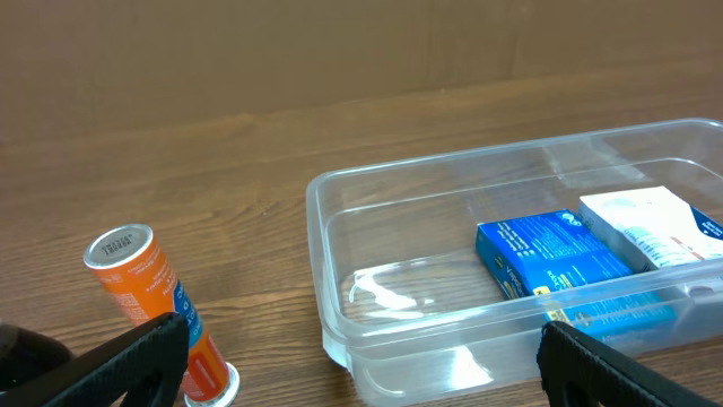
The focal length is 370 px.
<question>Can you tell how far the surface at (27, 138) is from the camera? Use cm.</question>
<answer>55.2 centimeters</answer>
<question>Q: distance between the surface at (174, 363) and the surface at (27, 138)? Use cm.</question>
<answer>67.0 centimeters</answer>
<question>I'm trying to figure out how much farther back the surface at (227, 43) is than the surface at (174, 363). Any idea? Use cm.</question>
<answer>43.3 centimeters</answer>
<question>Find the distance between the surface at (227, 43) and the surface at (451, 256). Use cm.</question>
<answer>43.7 centimeters</answer>
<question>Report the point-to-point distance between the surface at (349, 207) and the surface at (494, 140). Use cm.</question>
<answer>28.5 centimeters</answer>
